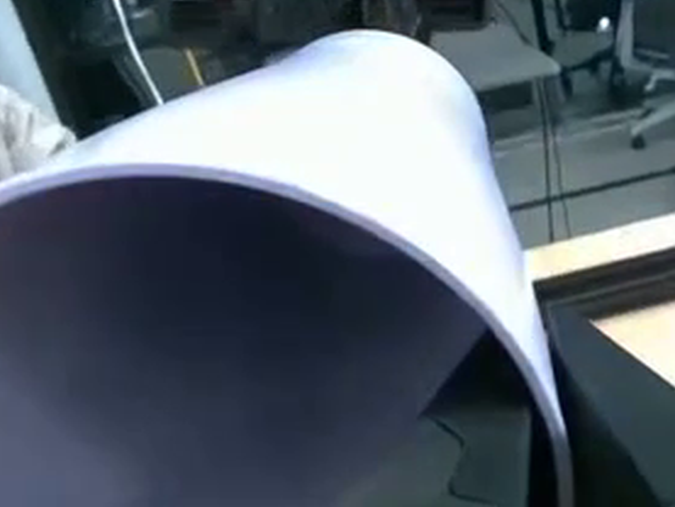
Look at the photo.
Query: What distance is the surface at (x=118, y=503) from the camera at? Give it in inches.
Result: 5.1 inches.
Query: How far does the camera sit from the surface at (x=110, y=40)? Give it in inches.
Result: 149.8 inches.
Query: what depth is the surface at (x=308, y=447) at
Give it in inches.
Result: 5.9 inches.
